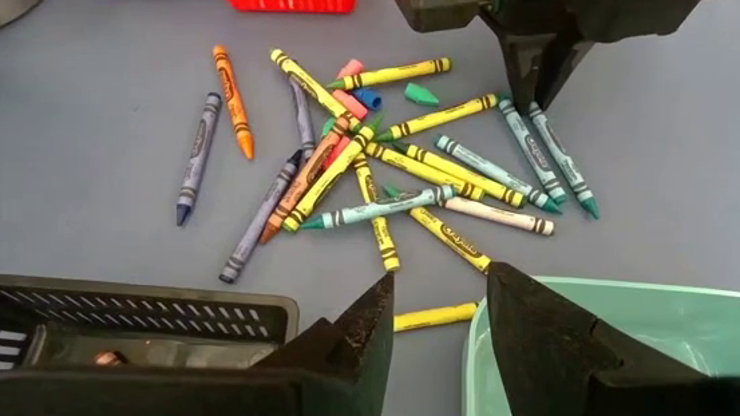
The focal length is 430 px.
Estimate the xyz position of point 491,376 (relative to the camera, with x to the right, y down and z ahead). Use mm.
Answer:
(65, 89, 226)

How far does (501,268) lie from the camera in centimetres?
9.9

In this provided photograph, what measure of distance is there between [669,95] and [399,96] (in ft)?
0.655

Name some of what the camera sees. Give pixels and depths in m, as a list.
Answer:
- yellow crayon [430, 317]: 0.233 m

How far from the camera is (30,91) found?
0.967 ft

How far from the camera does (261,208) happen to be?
258 mm

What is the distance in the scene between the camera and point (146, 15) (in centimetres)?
32.3

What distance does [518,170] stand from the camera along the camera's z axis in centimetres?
27.8

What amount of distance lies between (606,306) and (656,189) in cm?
11.9

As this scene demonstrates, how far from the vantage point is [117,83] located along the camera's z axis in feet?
0.979

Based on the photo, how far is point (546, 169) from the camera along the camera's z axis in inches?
10.67

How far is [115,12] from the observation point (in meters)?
0.323

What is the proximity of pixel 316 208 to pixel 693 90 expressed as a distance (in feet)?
0.951

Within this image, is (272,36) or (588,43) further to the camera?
(272,36)

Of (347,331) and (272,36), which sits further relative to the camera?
(272,36)

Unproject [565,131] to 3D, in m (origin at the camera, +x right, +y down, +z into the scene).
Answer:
(0.134, -0.052, 0.290)

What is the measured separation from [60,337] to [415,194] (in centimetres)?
20.3

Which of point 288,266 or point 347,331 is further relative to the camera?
point 288,266
